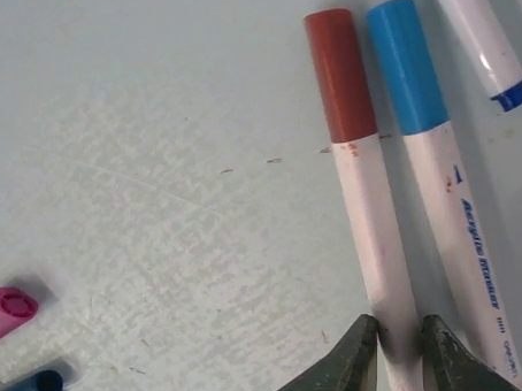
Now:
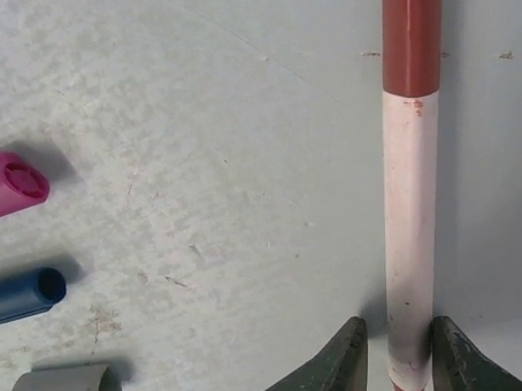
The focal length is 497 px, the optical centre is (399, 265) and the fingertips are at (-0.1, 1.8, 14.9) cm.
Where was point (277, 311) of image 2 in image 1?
[218, 387]
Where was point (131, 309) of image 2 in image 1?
out of view
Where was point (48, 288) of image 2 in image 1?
[46, 386]
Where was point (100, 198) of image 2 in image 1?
[73, 311]
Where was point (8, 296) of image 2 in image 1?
out of view
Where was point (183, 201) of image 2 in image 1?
[127, 305]
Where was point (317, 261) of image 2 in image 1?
[236, 340]
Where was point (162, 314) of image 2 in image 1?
out of view
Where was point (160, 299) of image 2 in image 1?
[130, 387]
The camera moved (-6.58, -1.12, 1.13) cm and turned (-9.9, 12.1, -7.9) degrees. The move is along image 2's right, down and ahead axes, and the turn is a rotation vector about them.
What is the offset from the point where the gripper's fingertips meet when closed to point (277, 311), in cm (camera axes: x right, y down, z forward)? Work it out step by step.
Same point in image 1: (218, 387)
Lens distortion: small
With the camera's turn undone = (218, 387) rotated by (9.9, -12.1, 7.9) degrees = (83, 272)
Disparity in x = 83 - 277 = -194 px
Pixels from centre = 83 - 399 = -316 px
Depth = (focal length * move right - pixels from centre * move ahead) / disparity = (497 * (-6.58) - (-316) * 1.13) / (-194) = (-3270.26 - (-357.08)) / (-194) = -2913.18 / (-194) = 15.0 cm
Right of the camera = (x - centre x) * depth / focal length = (277 - 399) * 15.0 / 497 = -3.7 cm
Down from the camera = (y - centre y) * depth / focal length = (311 - 265) * 15.0 / 497 = 1.4 cm
From the fingertips = (right, down, depth) - fingertips = (-3.7, 1.4, 15.0) - (-0.1, 1.8, 14.9) = (-3.6, -0.4, 0.1) cm
Is that point where the fingertips would close? maybe
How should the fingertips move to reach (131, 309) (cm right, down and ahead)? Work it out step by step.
Same point in image 1: out of view, so can't triangulate
Depth by eye: about 14.8 cm
Right of the camera = (x - centre x) * depth / focal length = (131 - 399) * 14.8 / 497 = -8.0 cm
Down from the camera = (y - centre y) * depth / focal length = (309 - 265) * 14.8 / 497 = 1.3 cm
From the fingertips = (right, down, depth) - fingertips = (-8.0, 1.3, 14.8) - (-0.1, 1.8, 14.9) = (-7.9, -0.5, -0.1) cm
Is that point where the fingertips would close? no
